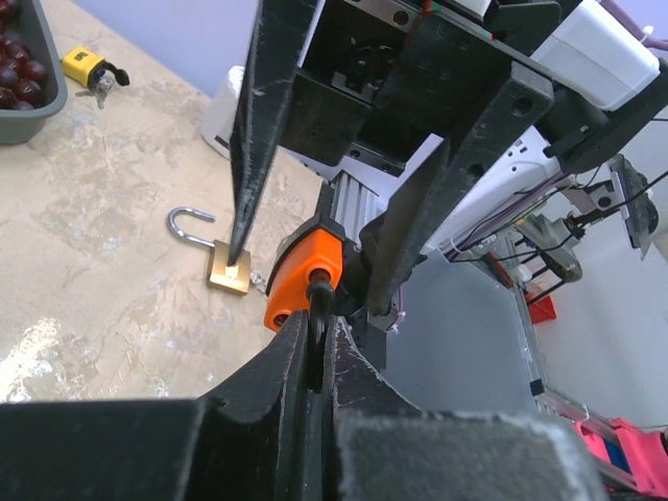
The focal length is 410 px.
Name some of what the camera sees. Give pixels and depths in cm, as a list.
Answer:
- yellow padlock (86, 69): 52.2 cm

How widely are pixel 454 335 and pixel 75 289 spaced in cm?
59.9

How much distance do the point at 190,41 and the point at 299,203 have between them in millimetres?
334

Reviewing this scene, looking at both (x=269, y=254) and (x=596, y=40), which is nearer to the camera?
(x=596, y=40)

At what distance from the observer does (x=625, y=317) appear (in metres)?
2.311

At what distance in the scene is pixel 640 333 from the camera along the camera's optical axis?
86.60 inches

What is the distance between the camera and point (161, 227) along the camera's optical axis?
1.609ft

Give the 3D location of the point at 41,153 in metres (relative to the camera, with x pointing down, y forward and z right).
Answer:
(-0.111, 0.445, -0.332)

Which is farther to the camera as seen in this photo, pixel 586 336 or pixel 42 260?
pixel 586 336

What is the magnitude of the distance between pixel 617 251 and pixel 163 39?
282.8 cm

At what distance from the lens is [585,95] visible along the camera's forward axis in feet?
1.217

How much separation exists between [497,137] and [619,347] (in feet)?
8.628

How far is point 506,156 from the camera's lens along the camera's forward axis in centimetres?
46.8

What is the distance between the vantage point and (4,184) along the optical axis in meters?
0.402

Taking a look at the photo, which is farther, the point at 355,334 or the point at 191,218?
the point at 355,334

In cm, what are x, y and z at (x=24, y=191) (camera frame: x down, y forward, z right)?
(-6.4, 41.0, -32.3)

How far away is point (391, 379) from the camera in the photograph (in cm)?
58.1

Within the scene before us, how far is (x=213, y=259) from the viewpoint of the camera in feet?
1.623
